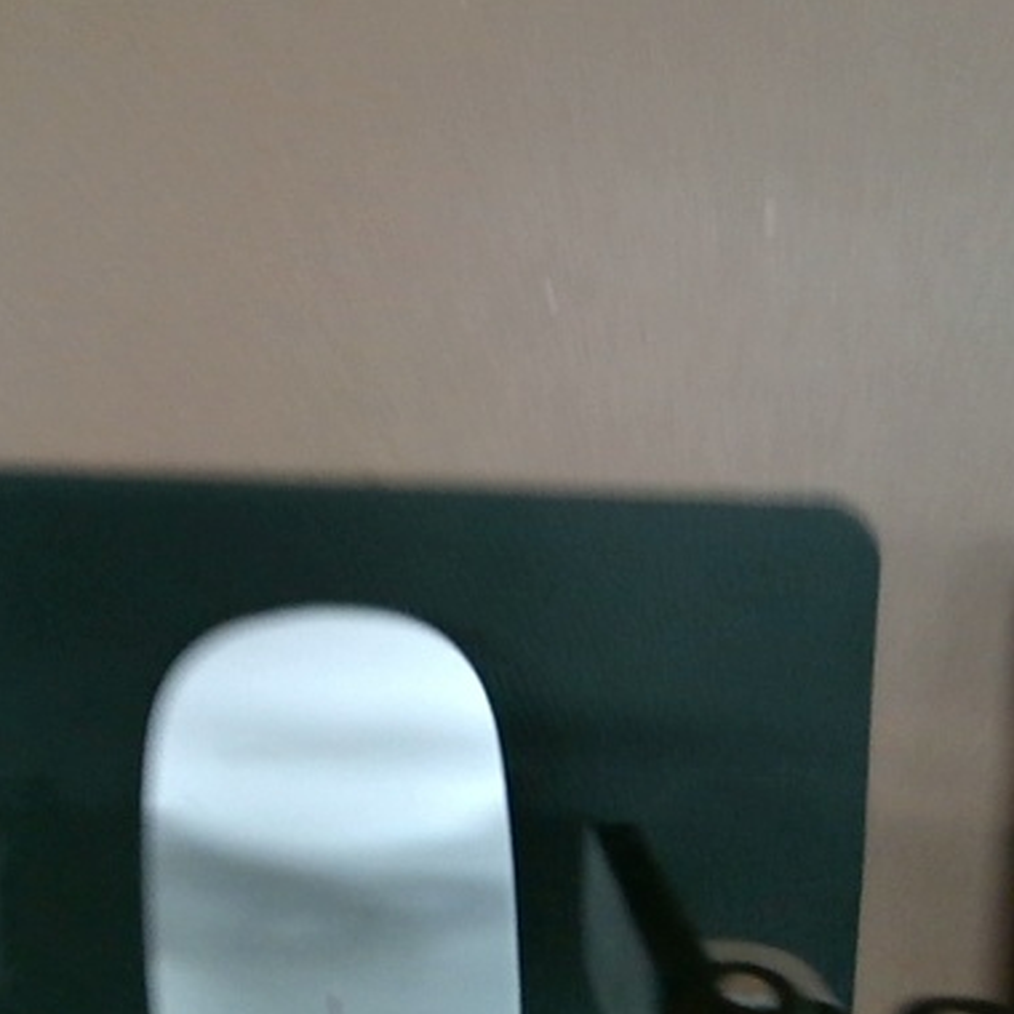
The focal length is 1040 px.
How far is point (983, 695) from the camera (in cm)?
18.2
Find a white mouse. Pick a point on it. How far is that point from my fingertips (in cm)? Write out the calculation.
Where the fingertips would meet: at (301, 850), depth ≈ 16.4 cm
White mouse: at (324, 847), depth ≈ 17.7 cm
Ahead = object depth − fingertip depth = 17.7 − 16.4 = 1.3 cm
Right of the fingertips ≈ 0.3 cm
Down from the fingertips ≈ 0.4 cm
Total distance = √(ahead² + right² + down²) = √(1.3² + 0.3² + 0.4²) = 1.4 cm
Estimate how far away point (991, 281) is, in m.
0.18
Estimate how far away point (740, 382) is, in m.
0.18
